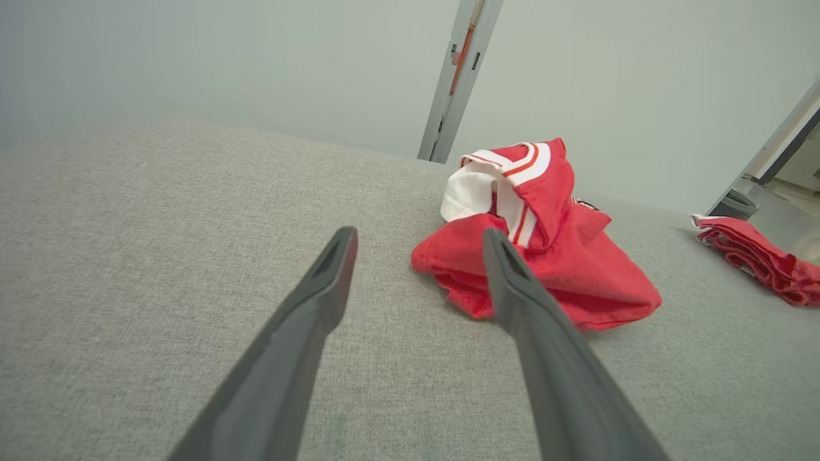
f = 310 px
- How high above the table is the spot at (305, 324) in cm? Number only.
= 11.6
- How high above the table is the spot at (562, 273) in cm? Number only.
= 6.1
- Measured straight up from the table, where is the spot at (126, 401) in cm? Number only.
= 0.0
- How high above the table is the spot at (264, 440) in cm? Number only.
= 11.4
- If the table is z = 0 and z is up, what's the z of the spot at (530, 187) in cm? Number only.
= 9.5
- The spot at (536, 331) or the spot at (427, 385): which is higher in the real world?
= spot at (536, 331)
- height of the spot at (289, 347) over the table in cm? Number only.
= 11.6
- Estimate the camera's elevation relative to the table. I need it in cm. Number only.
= 18.1
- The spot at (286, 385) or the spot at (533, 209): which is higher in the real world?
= spot at (286, 385)
